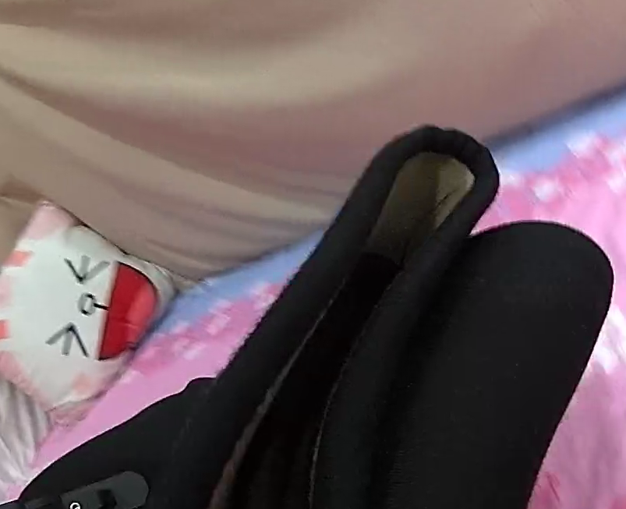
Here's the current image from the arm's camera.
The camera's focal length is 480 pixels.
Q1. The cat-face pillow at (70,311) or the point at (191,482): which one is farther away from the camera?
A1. The cat-face pillow at (70,311).

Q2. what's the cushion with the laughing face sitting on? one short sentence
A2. It's on the pink patterned bedding.

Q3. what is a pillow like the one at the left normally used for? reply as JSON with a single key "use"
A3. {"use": "resting the head on or cushioning"}

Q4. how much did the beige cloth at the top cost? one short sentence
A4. The photo doesn't show the price of the beige cloth, so I can't tell.

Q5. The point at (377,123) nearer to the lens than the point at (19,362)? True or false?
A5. True.

